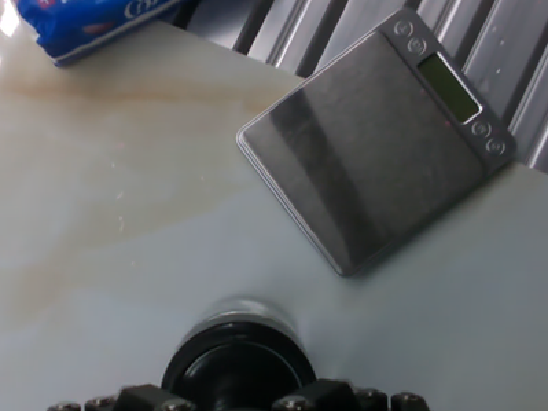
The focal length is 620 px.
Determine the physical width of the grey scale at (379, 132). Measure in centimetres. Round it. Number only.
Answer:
13
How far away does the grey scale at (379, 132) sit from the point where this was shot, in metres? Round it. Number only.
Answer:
0.35
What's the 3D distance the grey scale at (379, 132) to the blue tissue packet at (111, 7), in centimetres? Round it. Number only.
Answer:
16
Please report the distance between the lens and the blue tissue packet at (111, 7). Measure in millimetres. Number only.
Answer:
334
